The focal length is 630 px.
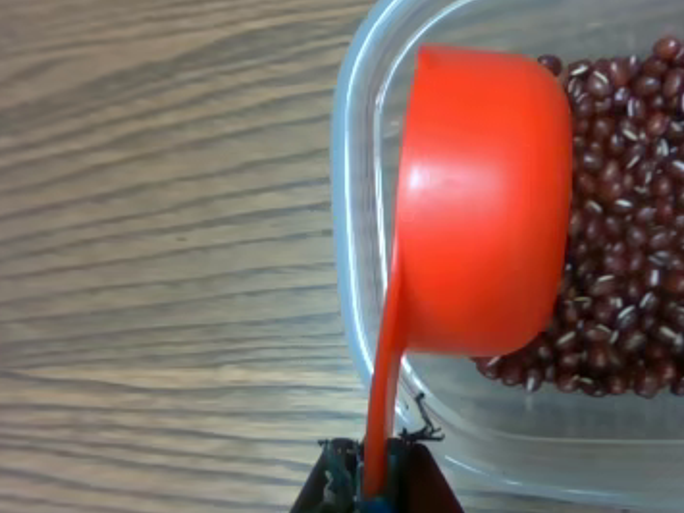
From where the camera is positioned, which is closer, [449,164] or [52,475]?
[449,164]

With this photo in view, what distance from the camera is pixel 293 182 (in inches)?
8.49

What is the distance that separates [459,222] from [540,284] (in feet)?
0.062

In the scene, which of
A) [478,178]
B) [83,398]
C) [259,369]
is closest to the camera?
[478,178]

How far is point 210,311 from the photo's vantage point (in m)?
0.222

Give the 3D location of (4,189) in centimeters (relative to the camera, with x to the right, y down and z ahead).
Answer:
(-13.0, -2.6, 25.3)

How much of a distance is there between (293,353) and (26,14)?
0.573ft

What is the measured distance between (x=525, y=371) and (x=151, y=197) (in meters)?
0.146

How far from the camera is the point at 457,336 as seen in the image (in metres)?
0.106

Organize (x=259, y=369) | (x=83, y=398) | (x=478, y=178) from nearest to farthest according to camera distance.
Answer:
1. (x=478, y=178)
2. (x=259, y=369)
3. (x=83, y=398)

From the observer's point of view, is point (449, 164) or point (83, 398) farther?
point (83, 398)

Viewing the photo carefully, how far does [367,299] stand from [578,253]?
0.221ft

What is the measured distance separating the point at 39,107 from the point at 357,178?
0.174 meters

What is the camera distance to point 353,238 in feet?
0.426

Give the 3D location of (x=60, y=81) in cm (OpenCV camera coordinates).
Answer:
(-10.8, -6.7, 24.9)

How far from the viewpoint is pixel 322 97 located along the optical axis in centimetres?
21.5

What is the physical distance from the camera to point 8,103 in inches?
10.06

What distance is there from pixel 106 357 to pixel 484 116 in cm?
18.0

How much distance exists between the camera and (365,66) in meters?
0.131

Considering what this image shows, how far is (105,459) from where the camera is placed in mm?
230

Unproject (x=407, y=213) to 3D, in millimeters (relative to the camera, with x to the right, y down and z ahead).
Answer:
(11, -7, 99)

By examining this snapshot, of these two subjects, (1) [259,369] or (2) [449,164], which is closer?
(2) [449,164]

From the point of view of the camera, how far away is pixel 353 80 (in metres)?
0.130
